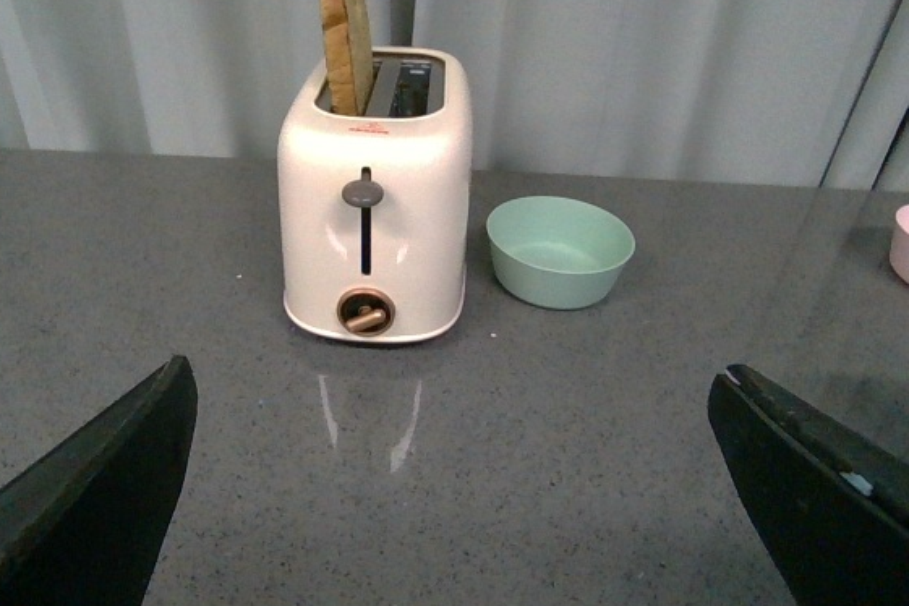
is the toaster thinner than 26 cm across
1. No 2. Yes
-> 2
